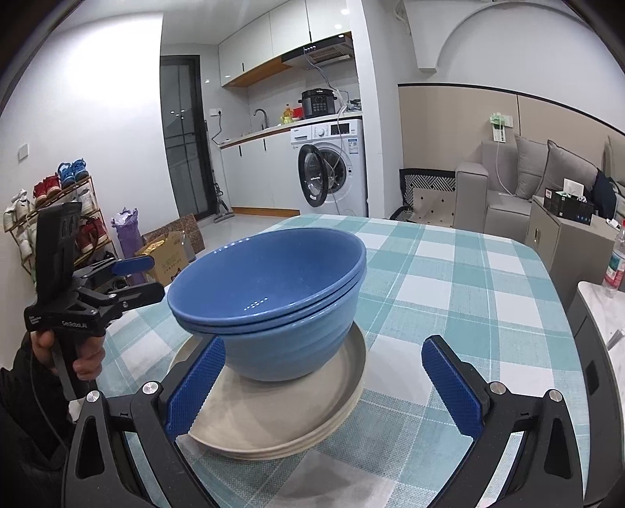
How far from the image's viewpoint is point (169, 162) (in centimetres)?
198.2

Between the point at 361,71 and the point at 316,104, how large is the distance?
19.06 inches

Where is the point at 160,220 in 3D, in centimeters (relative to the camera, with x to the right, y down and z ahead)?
(-127.7, -39.6, 152.8)

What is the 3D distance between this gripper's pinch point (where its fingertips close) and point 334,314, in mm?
21

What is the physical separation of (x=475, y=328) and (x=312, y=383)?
205mm

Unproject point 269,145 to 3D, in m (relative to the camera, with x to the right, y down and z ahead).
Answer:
(-0.507, -1.179, 1.999)

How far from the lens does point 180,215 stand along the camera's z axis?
2.266 metres

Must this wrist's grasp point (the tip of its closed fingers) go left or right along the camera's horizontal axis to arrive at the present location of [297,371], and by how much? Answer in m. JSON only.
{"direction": "left", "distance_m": 0.020}

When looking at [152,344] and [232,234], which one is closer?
[152,344]

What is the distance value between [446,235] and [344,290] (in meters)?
0.455

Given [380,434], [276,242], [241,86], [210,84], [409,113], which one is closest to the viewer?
[380,434]

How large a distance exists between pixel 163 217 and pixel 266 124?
1748 mm

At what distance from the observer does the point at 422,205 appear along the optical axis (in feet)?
6.434

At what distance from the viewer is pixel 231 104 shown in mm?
2290

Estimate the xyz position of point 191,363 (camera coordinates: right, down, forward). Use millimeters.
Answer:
(-53, 37, 81)

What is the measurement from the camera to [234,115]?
2.377m

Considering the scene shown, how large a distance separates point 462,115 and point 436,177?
2.008ft

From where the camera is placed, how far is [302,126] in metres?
1.635

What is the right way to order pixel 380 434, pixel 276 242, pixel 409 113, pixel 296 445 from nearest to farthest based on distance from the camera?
pixel 296 445 < pixel 380 434 < pixel 276 242 < pixel 409 113

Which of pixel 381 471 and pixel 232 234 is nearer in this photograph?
pixel 381 471

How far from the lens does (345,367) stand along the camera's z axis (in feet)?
0.680

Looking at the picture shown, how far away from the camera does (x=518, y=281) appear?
311 mm

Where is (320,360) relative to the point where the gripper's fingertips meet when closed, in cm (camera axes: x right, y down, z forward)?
(-0.3, 3.2, 4.6)

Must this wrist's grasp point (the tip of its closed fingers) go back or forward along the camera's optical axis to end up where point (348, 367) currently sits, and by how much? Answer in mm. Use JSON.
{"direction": "forward", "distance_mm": 77}

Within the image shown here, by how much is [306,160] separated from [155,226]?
1292 millimetres

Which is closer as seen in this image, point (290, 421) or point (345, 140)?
point (290, 421)

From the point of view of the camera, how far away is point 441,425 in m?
0.156
